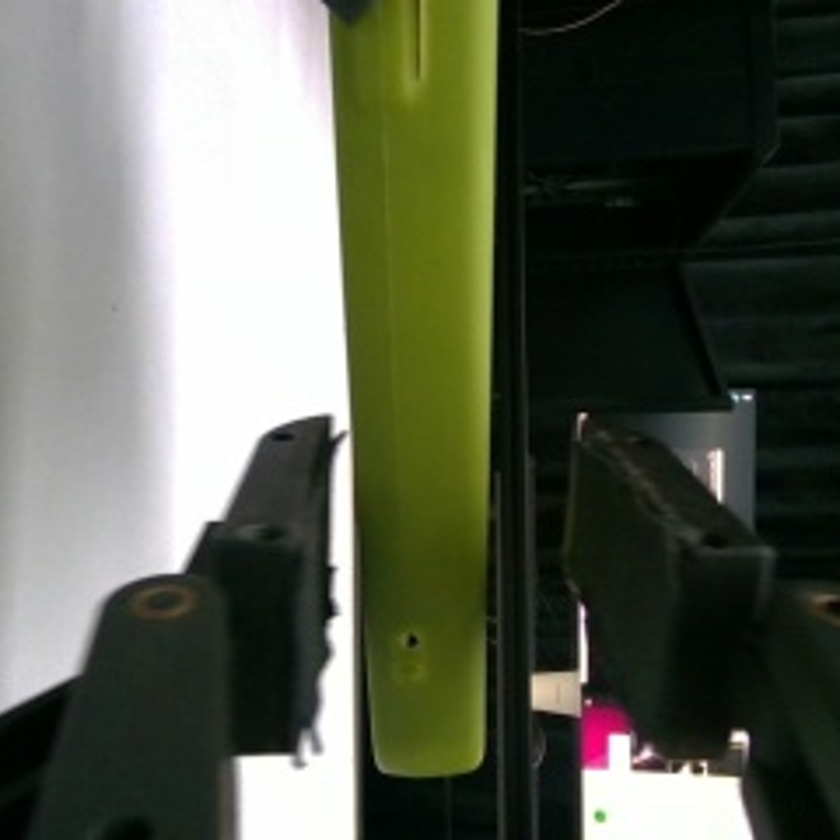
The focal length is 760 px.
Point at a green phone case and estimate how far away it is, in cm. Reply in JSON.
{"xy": [418, 50], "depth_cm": 7.8}
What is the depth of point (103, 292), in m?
0.181
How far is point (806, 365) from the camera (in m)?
1.783
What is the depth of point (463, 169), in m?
0.081
